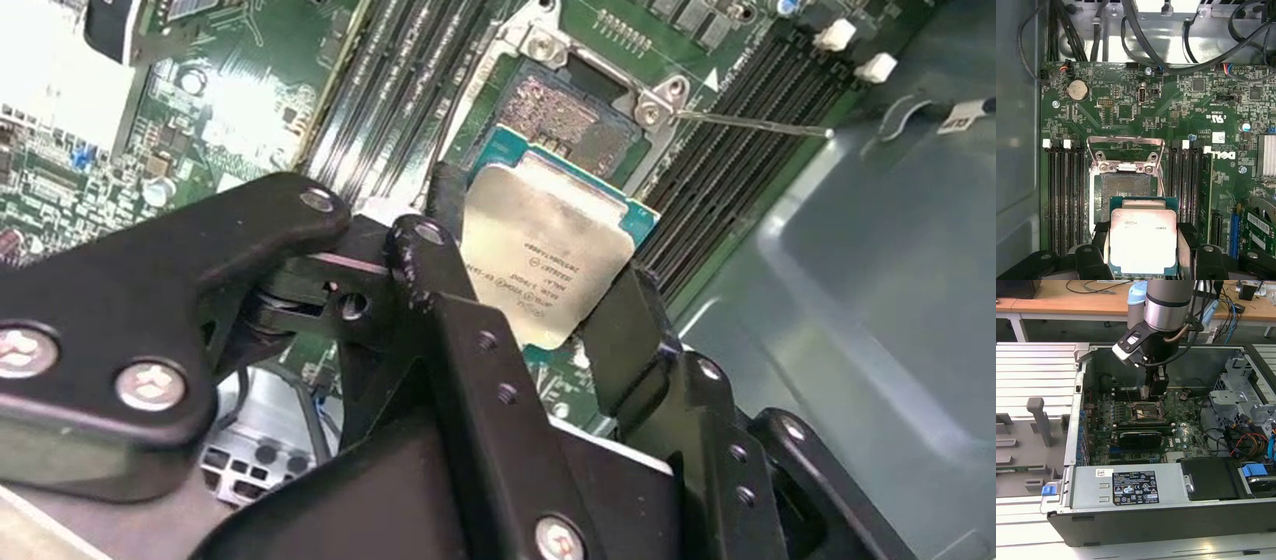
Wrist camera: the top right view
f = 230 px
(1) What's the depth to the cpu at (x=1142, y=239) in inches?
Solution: 5.7 inches
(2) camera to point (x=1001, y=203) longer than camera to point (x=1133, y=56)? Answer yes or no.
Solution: no
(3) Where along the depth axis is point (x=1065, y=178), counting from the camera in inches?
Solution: 9.6 inches
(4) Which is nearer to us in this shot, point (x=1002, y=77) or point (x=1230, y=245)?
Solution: point (x=1002, y=77)
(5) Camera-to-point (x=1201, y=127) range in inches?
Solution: 9.6 inches
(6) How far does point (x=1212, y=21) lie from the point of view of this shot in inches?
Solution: 10.0 inches
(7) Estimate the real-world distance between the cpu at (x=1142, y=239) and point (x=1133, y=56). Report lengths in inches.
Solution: 7.5 inches
